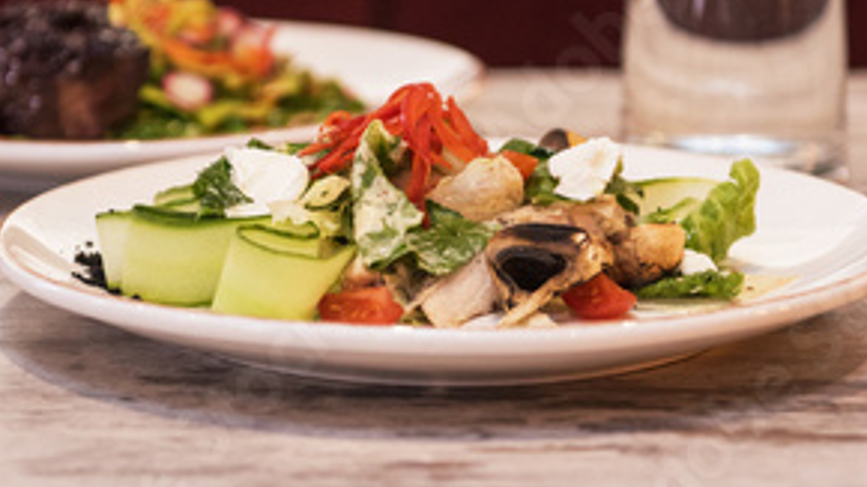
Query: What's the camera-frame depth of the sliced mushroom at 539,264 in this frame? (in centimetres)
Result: 96.1 cm
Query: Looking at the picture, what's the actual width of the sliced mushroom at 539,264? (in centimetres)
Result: 3.3 cm
